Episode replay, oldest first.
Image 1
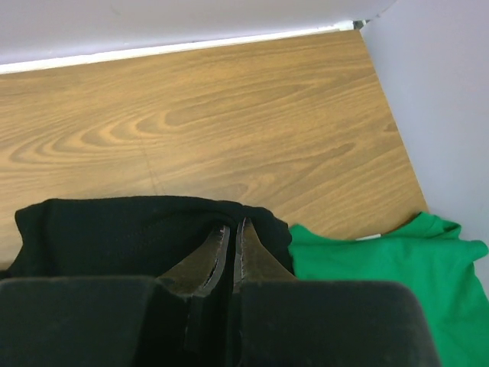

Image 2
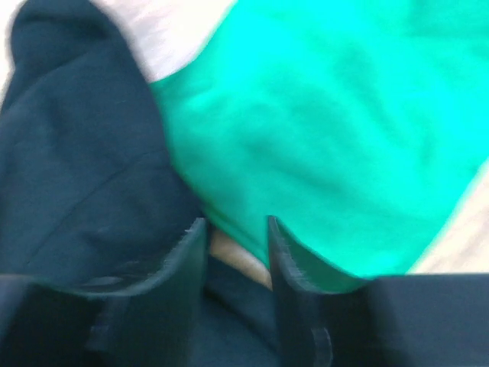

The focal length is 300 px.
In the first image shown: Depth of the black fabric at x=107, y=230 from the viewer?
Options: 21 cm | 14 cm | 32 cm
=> 21 cm
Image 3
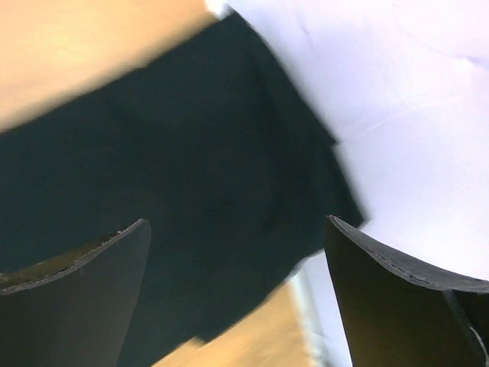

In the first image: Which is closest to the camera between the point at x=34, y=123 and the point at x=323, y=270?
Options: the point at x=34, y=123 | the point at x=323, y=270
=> the point at x=34, y=123
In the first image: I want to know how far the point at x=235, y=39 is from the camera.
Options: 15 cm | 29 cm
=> 29 cm
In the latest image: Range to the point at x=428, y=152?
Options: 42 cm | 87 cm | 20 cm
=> 20 cm
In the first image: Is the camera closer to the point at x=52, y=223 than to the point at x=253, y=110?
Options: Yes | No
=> Yes
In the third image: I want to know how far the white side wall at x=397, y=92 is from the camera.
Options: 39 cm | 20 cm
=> 20 cm
